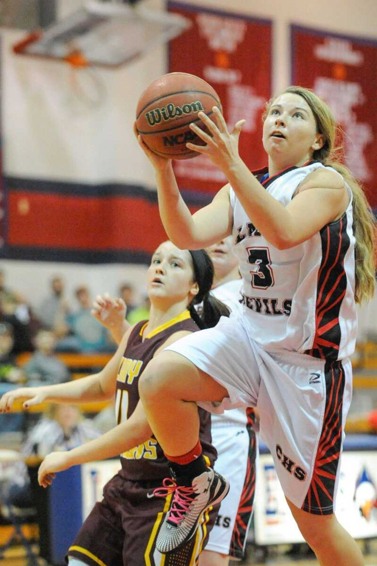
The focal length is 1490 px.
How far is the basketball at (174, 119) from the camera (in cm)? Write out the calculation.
Edges: (178, 72), (178, 159)
Actual span ≈ 30.6 cm
Apparent span = 159 − 72 = 87 px
Distance = focal length × actual span ÷ apparent span = 1490 × 30.6 ÷ 87 = 524.1 cm
